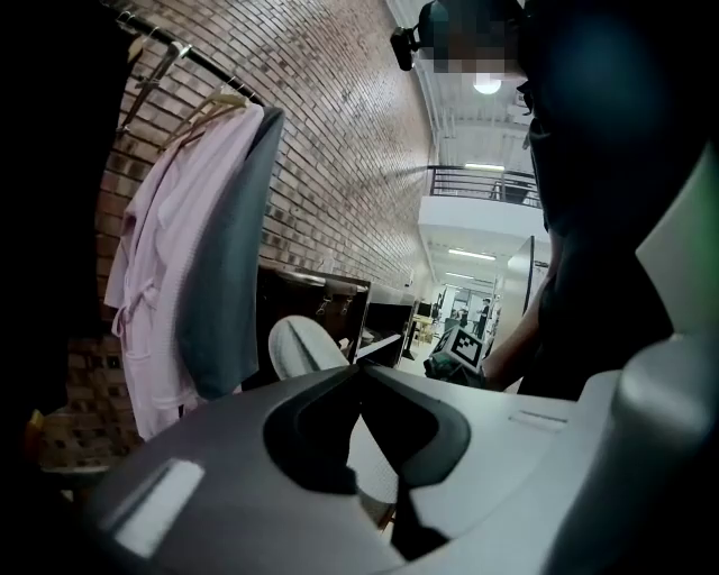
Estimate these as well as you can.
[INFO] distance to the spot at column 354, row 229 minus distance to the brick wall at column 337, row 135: 0.41 m
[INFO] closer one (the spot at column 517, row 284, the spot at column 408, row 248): the spot at column 517, row 284
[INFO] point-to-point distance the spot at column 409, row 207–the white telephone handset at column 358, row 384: not visible
